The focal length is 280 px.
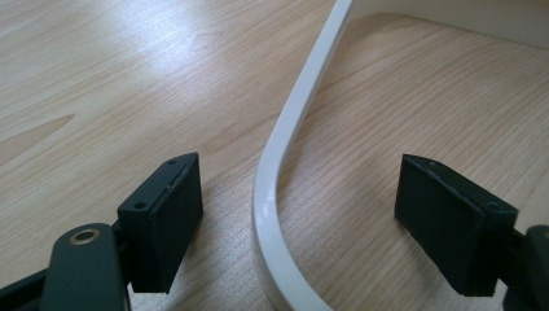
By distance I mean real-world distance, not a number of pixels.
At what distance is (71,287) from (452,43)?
0.187 m

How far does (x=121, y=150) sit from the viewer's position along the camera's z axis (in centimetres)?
11.7

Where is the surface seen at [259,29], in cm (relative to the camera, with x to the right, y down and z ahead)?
(-0.8, -7.0, 15.5)

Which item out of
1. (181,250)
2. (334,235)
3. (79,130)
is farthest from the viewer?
(79,130)

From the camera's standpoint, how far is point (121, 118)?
125 mm

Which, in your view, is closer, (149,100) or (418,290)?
(418,290)

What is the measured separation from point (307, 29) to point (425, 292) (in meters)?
0.135

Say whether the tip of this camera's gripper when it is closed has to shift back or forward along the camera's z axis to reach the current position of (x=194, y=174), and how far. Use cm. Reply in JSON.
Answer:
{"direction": "back", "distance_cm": 2.7}

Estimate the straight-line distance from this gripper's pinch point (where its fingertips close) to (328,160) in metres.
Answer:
0.014

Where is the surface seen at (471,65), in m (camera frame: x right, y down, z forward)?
(0.102, -0.046, 0.143)

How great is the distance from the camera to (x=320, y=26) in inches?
6.18

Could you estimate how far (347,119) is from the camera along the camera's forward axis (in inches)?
4.95

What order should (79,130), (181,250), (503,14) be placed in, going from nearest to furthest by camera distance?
1. (181,250)
2. (79,130)
3. (503,14)

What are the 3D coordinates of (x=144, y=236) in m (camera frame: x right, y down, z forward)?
(-0.029, 0.018, 0.062)

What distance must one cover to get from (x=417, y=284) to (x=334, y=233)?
0.031m

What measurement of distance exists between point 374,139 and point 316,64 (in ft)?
0.142

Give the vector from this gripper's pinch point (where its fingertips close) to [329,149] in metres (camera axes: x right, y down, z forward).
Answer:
(0.014, -0.010, 0.005)

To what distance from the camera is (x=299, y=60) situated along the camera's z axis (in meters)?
0.144

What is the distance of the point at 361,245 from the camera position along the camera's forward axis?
99 mm

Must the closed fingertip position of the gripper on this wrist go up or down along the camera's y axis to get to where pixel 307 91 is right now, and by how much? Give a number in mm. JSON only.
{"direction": "up", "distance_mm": 29}

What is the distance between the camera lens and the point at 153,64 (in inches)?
5.57

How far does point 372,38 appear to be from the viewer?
0.501 feet

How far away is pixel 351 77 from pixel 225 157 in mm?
74

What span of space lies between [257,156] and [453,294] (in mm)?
84

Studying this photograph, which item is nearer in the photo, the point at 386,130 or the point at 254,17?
the point at 386,130

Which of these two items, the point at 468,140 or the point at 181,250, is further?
the point at 468,140

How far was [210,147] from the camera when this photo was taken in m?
0.118
